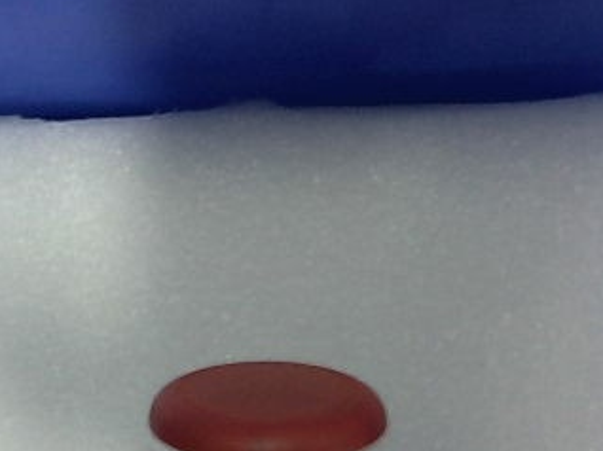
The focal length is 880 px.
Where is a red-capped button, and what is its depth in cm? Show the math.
Position in the image: (264, 427)
Edge pixels: (150, 426), (385, 426)
Size in pixels = 385 - 150 = 235 px
True size: about 4.0 cm
Depth = focal length * true size / size in pixels = 880 * 4.0 / 235 = 15.0 cm
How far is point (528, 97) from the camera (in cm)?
17.9
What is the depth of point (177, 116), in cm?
17.6
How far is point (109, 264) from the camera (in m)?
0.179
